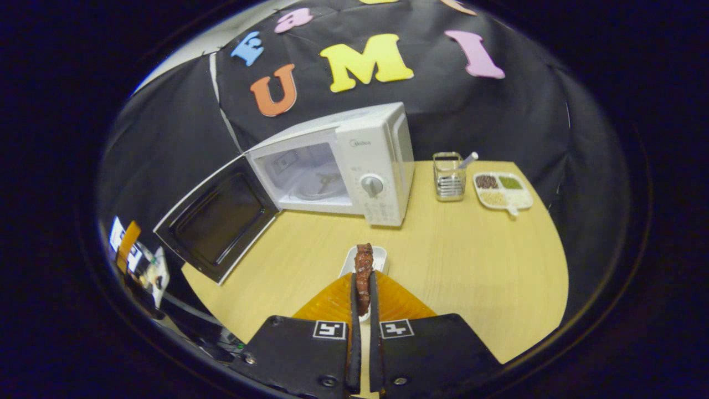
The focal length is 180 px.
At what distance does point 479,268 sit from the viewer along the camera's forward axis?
24.3 centimetres

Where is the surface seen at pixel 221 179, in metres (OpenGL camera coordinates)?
(-0.378, 0.075, -0.384)

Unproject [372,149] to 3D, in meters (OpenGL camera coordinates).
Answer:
(0.025, 0.097, -0.270)

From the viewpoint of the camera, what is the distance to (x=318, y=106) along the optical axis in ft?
2.088

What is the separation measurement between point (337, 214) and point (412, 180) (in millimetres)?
258

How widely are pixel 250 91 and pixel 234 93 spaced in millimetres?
131

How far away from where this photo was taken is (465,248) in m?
0.290

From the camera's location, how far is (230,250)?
40.4cm

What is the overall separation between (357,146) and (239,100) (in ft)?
2.965

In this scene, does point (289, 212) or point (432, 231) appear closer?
point (432, 231)

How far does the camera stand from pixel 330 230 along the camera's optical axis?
443 millimetres

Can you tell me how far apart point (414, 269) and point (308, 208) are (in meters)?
0.352

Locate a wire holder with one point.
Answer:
(449, 176)

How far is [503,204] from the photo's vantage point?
0.319 metres

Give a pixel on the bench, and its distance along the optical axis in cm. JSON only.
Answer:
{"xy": [476, 260], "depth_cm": 25.8}

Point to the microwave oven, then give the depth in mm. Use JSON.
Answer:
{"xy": [376, 160], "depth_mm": 283}

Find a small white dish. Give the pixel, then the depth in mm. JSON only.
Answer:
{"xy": [380, 259], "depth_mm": 309}

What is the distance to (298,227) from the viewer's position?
487mm

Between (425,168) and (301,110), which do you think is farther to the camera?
(301,110)

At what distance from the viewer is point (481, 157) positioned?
551 mm

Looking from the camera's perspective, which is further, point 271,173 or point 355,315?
point 271,173
